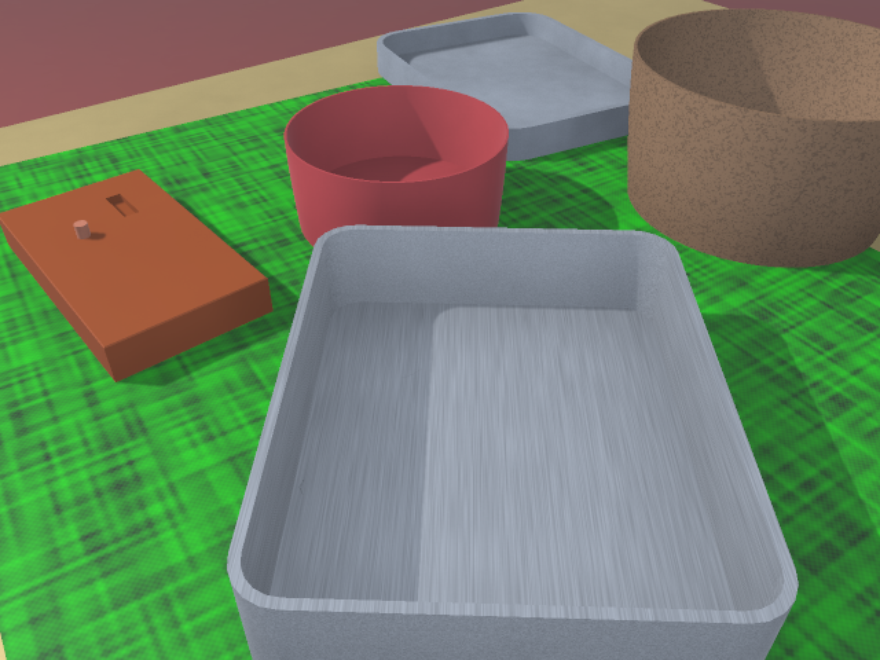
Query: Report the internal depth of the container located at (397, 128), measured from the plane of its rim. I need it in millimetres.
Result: 38 mm
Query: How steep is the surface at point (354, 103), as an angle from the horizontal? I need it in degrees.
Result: 89 deg
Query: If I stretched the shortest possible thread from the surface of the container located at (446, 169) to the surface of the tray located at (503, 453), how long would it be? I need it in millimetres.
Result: 22 mm
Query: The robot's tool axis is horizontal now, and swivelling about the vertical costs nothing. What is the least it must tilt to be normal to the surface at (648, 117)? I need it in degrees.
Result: 5 deg
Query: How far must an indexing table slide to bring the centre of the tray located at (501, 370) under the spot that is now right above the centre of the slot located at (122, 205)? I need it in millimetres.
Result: 212 mm
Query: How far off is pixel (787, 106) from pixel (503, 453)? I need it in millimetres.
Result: 284 mm
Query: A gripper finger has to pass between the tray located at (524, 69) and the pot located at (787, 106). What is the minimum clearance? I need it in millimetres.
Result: 24 mm
